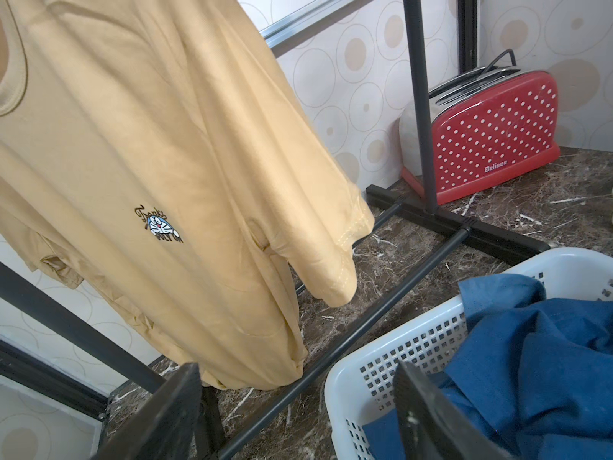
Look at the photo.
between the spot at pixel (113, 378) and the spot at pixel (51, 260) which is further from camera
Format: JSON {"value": "spot at pixel (113, 378)"}
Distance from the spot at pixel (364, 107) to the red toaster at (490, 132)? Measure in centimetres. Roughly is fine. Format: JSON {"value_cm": 27}
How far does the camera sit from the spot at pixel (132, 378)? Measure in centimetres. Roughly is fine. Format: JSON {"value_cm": 33}
